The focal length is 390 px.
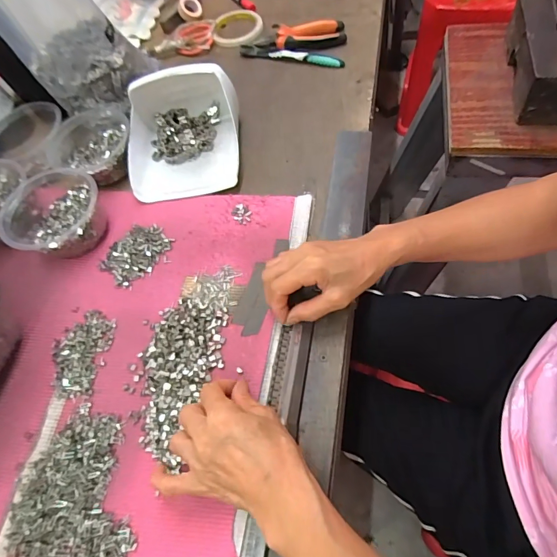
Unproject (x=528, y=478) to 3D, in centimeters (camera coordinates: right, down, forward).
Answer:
(24.8, 19.7, 36.7)

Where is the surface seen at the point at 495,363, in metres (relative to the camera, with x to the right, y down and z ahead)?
(0.303, 0.118, 0.514)

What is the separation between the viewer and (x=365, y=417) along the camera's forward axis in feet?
1.951

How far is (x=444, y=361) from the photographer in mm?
545

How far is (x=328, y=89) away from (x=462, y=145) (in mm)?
223

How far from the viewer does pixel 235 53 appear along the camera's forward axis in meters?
0.660

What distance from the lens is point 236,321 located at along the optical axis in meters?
0.433

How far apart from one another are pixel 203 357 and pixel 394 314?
31.5 centimetres

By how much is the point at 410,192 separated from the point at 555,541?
907 millimetres

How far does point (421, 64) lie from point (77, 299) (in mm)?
1244

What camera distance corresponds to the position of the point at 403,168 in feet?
3.244

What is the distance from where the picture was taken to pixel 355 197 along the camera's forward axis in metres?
0.477

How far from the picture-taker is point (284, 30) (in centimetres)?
62.1

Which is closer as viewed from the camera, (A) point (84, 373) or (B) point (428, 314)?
(A) point (84, 373)

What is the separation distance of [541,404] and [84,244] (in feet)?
1.774

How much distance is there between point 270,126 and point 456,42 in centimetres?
36.7

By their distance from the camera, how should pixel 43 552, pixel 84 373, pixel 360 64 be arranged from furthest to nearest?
pixel 360 64 → pixel 84 373 → pixel 43 552

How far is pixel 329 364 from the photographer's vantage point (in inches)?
15.93

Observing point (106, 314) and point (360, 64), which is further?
point (360, 64)

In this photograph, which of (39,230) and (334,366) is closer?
(334,366)

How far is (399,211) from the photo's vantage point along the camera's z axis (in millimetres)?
1182

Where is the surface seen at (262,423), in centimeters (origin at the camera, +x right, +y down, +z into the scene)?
(-1.1, 11.6, 31.8)

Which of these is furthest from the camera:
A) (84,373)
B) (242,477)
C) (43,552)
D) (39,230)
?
(39,230)
